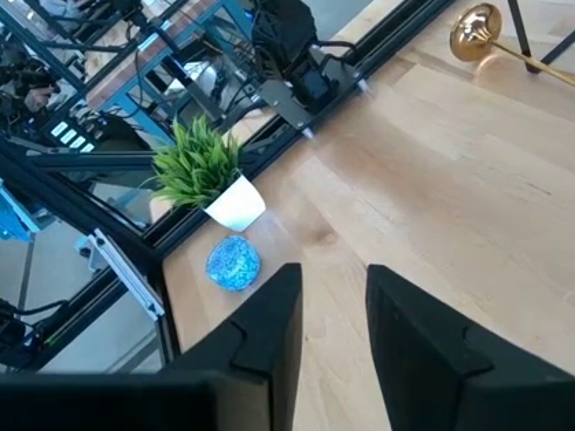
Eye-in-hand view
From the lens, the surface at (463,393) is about 2.4 in away.
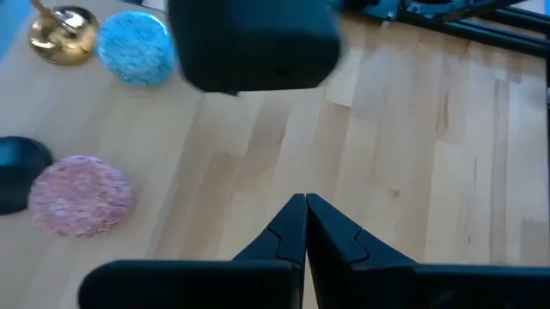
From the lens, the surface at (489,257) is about 15.5 in away.
